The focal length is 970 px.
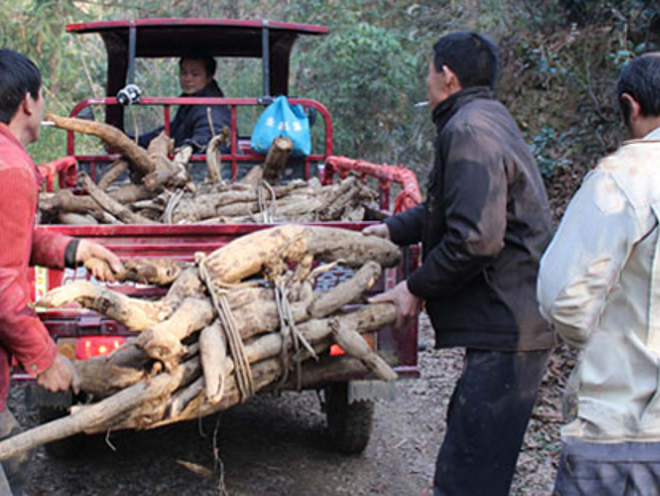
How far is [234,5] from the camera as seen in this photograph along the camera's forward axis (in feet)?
47.8

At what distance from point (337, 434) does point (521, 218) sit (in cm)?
207

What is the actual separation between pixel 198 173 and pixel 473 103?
140 inches

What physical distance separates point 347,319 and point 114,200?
2148 millimetres

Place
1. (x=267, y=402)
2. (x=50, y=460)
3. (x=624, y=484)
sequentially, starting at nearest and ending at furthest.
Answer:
(x=624, y=484) → (x=50, y=460) → (x=267, y=402)

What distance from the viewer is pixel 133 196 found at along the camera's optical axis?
550 cm

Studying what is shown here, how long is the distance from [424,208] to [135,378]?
1.27m

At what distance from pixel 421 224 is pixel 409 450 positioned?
1.80 meters

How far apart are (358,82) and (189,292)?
8580mm

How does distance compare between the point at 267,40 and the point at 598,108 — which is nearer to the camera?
the point at 267,40

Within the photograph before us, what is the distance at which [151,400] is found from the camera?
307 cm

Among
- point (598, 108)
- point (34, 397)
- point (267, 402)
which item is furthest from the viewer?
point (598, 108)

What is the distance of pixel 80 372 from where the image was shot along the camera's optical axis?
314 centimetres

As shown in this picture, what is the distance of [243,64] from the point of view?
13.5 metres

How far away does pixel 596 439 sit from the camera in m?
2.49

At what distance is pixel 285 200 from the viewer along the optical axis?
5.37 metres

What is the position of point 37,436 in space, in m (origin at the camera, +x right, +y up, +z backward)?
(-0.82, -0.53, -2.67)

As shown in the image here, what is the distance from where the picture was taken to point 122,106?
21.8 ft

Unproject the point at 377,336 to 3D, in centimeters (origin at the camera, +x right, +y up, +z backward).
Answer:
(19, -36, -398)

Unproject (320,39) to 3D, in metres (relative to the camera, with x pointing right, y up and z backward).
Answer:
(-0.13, 2.67, -12.52)

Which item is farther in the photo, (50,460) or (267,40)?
(267,40)

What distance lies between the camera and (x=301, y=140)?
6.34 m
